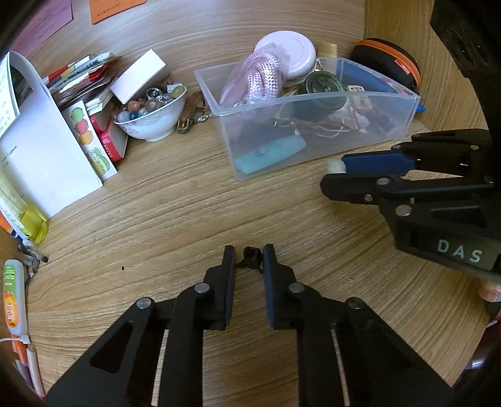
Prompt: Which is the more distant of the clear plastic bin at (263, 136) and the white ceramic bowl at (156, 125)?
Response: The white ceramic bowl

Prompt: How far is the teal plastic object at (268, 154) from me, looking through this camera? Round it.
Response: 16 cm

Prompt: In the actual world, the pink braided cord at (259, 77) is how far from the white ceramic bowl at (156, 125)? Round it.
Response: 15 cm

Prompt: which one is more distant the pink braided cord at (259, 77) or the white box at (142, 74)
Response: The white box

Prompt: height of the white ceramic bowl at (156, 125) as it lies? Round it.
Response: 5 cm

